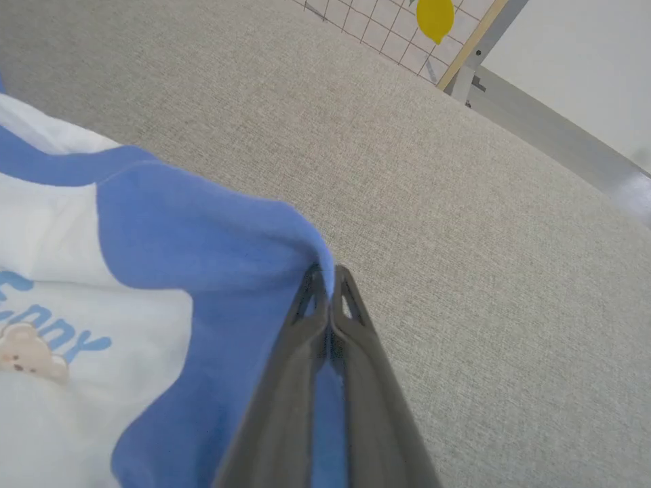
Between the surface at <19, 171> and the surface at <116, 208>, the distance is 4.5 cm.
Measured from the camera, the closer of the surface at <116, 208> and the surface at <116, 446> is the surface at <116, 446>.
Comparing the surface at <595, 221> and the surface at <200, 147>, the smaller distance from the camera belongs to the surface at <200, 147>.
